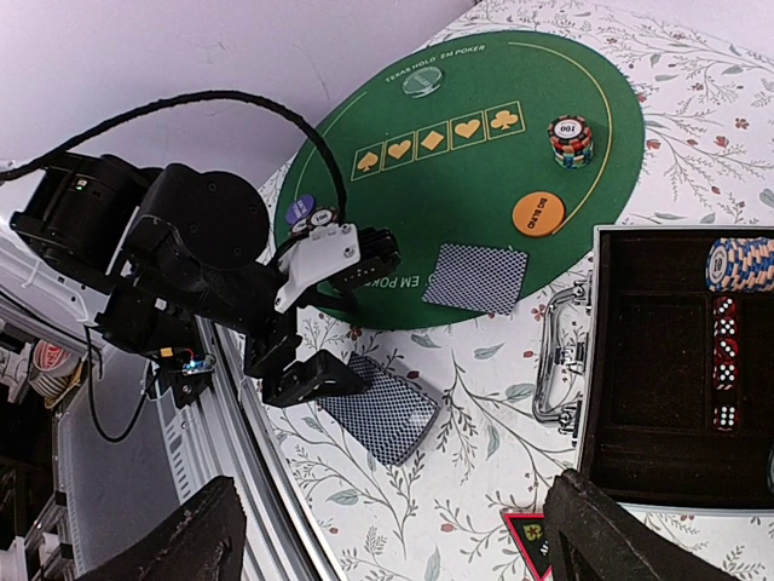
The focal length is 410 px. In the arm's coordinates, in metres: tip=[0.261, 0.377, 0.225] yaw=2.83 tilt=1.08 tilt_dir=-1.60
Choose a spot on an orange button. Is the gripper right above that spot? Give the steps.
Orange button: at (538, 214)
Spot straight below the gripper: (536, 502)
Offset right in the image ~ 0.048 m
Offset up in the image ~ 0.237 m
Image right, in the arm's axes = (cos(yaw), sin(yaw)) = (cos(2.83), sin(2.83)) = (-0.952, 0.307)
Image up, in the arm's axes = (-sin(yaw), cos(yaw)) = (-0.307, -0.952)
Move = offset right * image right + offset up * image up = 0.048 * (-0.952, 0.307) + 0.237 * (-0.307, -0.952) = (-0.118, -0.211) m
New position = tip + move = (0.261, 0.377) + (-0.118, -0.211) = (0.143, 0.166) m
Length of the move = sqrt((-0.118)**2 + (-0.211)**2) = 0.242 m
Lined up (within 0.02 m)? 0.242 >= 0.02, so no
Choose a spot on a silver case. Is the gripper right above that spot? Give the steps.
Silver case: at (677, 363)
Spot straight below the gripper: (536, 502)
Offset right in the image ~ 0.120 m
Offset up in the image ~ 0.073 m
Image right, in the arm's axes = (cos(yaw), sin(yaw)) = (cos(2.83), sin(2.83)) = (-0.952, 0.307)
Image up, in the arm's axes = (-sin(yaw), cos(yaw)) = (-0.307, -0.952)
Move = offset right * image right + offset up * image up = 0.120 * (-0.952, 0.307) + 0.073 * (-0.307, -0.952) = (-0.137, -0.033) m
New position = tip + move = (0.261, 0.377) + (-0.137, -0.033) = (0.124, 0.344) m
Length of the move = sqrt((-0.137)**2 + (-0.033)**2) = 0.141 m
Lined up (within 0.02 m)? 0.141 >= 0.02, so no
